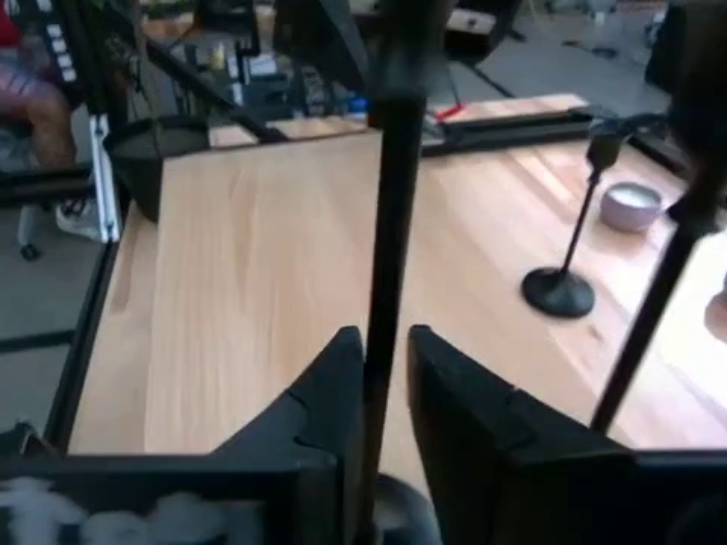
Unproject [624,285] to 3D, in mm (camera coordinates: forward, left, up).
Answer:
(503, -262, -13)

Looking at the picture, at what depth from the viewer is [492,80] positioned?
3.38 meters

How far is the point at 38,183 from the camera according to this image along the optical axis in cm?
62.5

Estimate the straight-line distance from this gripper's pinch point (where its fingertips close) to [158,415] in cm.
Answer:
14.8

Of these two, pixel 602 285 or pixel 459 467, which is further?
pixel 602 285

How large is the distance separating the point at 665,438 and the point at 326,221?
0.972 ft

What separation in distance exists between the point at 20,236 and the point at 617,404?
2283mm

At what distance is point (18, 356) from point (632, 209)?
1698 mm

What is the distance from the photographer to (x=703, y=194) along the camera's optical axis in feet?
0.32

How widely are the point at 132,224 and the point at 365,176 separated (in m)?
0.34

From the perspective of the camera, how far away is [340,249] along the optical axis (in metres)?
0.31

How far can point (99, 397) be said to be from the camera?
1.263 feet

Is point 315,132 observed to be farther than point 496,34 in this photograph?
Yes

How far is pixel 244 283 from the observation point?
280 millimetres

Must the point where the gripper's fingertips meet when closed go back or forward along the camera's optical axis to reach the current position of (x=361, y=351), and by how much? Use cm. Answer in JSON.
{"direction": "back", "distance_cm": 1.8}

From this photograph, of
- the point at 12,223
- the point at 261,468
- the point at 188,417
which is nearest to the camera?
the point at 261,468

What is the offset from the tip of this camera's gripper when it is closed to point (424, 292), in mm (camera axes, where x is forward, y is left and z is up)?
(384, -53, -2)

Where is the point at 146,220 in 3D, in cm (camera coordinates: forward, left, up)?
(58.3, 26.1, 6.3)

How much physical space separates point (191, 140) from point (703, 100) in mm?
555

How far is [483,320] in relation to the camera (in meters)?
0.46

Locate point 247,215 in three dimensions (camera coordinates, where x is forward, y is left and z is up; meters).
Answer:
(0.336, 0.080, 0.039)

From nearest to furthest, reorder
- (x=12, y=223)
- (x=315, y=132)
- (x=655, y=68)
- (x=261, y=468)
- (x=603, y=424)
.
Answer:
(x=261, y=468), (x=603, y=424), (x=315, y=132), (x=12, y=223), (x=655, y=68)

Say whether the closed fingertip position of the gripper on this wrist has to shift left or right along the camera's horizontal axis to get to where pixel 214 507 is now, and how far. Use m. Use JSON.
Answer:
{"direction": "left", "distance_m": 0.017}

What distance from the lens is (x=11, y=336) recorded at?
5.128 ft

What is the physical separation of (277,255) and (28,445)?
7.90 inches

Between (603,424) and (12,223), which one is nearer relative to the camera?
(603,424)

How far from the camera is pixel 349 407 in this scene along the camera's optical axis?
0.233 feet
